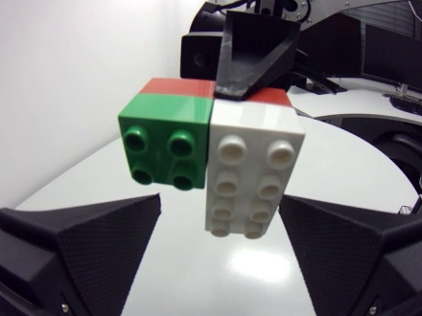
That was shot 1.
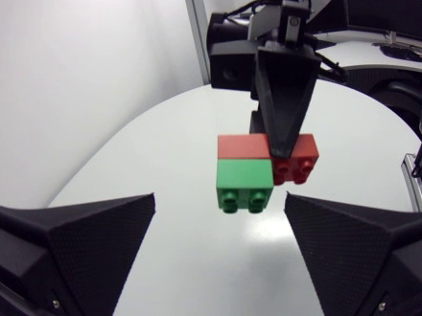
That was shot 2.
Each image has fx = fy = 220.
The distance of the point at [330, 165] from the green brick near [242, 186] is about 0.39 meters.
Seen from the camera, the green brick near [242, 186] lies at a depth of 0.11 meters.
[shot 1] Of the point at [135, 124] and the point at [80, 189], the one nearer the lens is the point at [135, 124].
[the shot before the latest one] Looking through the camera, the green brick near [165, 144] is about 0.07 meters away.
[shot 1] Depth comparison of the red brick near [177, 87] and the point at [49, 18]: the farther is the point at [49, 18].
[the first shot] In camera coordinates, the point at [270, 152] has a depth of 0.07 meters.
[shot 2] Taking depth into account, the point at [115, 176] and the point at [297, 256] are 0.47 meters apart.
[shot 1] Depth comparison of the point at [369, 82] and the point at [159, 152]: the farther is the point at [369, 82].
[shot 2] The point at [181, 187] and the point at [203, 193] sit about 0.06 meters from each other.
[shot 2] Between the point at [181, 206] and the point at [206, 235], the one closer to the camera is the point at [206, 235].
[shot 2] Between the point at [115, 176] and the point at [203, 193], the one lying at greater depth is the point at [115, 176].
